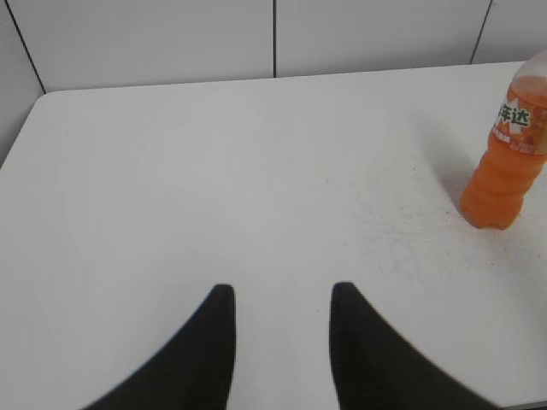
From the lens, the spot at (114,209) is about 51.5 cm away.
In this image, the depth of the spot at (449,79) is roughly 74.7 cm.
The range from the camera to the spot at (105,155) is 59.5 cm.
From the camera's viewpoint, the farther of the spot at (166,27) and the spot at (87,346) is the spot at (166,27).
The camera's distance to the spot at (438,254) comes out to 46.3 cm.
From the lens, the spot at (367,238) is about 47.9 cm away.
Straight-line distance, the spot at (367,238) to the spot at (166,27): 45.8 cm.
